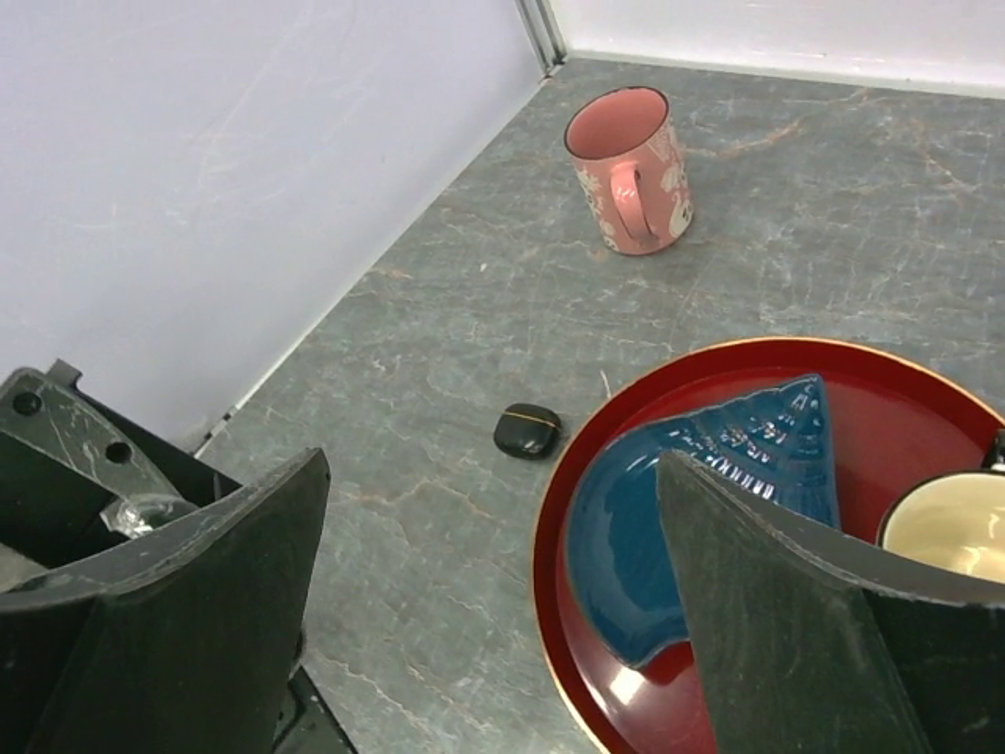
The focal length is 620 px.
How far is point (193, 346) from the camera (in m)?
0.706
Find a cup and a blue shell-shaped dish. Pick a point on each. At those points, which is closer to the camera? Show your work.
Cup: pixel (613, 161), depth ≈ 47.0 cm
Blue shell-shaped dish: pixel (765, 439), depth ≈ 39.3 cm
Compare the depths: 39.3 < 47.0
Closer to the camera: blue shell-shaped dish
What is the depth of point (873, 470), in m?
0.382
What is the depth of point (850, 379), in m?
0.417
